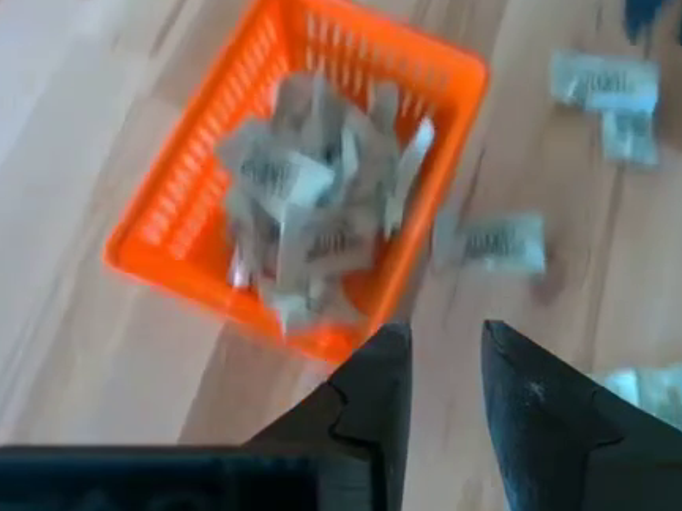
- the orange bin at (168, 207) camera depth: 9.2 inches
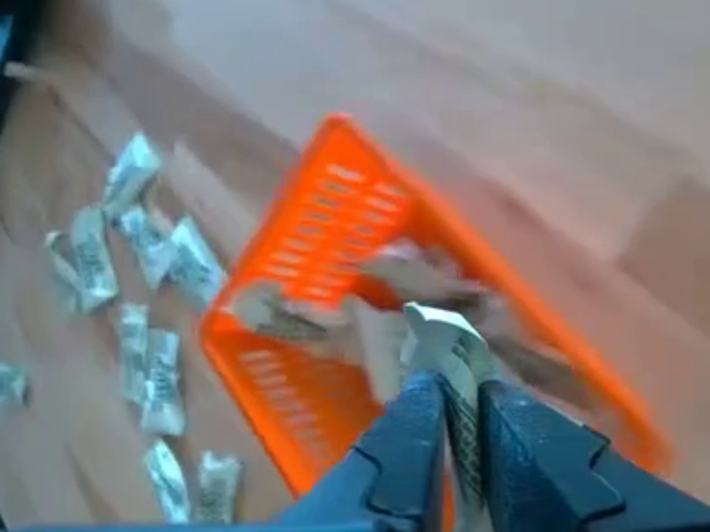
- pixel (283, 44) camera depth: 12.4 inches
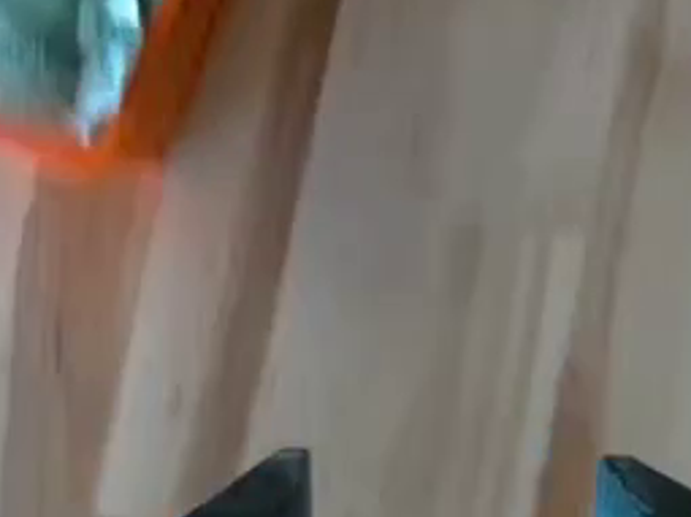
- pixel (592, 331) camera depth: 10.0 inches
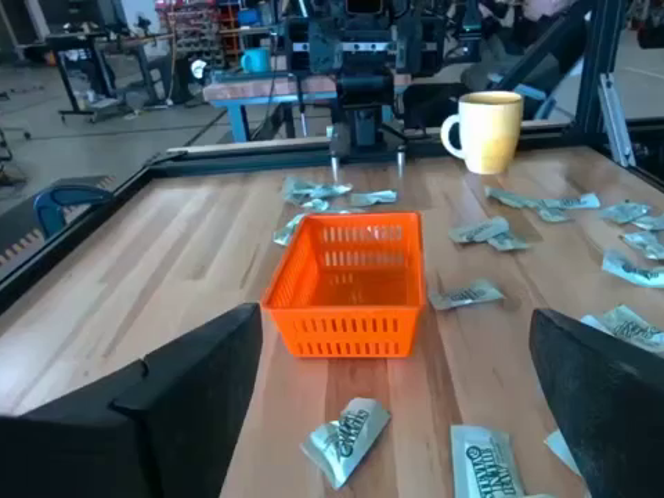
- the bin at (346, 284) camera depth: 17.0 inches
